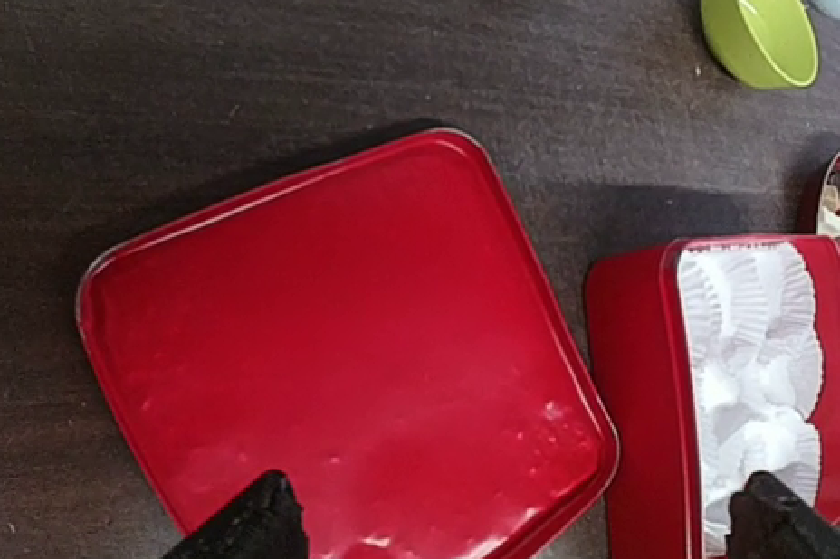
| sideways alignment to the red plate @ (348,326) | 6.7 cm to the left |
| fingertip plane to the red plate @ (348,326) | 12.6 cm |
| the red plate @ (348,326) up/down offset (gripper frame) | 5.6 cm down |
